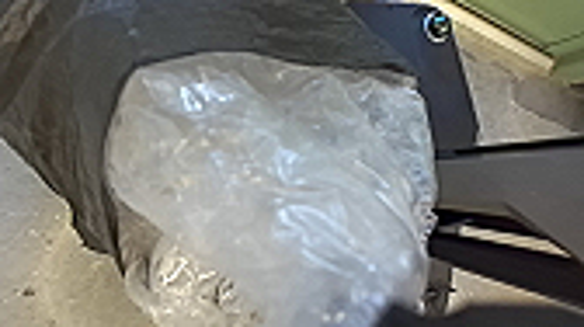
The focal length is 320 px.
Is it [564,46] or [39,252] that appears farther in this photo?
[564,46]

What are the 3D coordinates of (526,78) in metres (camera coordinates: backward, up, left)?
(-1.079, 0.294, -0.805)

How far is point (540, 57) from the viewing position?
1098mm

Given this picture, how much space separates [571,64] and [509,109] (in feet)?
0.967

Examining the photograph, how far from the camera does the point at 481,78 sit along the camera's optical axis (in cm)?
100.6

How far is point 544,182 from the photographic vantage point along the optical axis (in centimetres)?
13.9

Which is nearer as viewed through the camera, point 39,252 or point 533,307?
point 533,307

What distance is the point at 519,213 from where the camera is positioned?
0.495ft

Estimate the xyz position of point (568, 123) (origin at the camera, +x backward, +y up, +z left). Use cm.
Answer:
(-114.6, 14.7, -100.6)

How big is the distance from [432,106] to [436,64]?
81 mm

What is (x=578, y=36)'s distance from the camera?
105.3cm

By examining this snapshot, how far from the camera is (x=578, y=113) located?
116.9 cm

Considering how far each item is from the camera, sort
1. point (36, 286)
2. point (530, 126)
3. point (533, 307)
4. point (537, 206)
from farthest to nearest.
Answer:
1. point (530, 126)
2. point (36, 286)
3. point (537, 206)
4. point (533, 307)

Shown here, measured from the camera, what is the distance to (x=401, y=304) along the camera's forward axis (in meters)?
0.108

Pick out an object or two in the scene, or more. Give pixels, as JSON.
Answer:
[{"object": "trash bag", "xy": [269, 182]}]

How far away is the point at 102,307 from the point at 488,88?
118.8 centimetres

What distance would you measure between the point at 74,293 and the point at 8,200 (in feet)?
0.656

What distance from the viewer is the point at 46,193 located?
0.556m
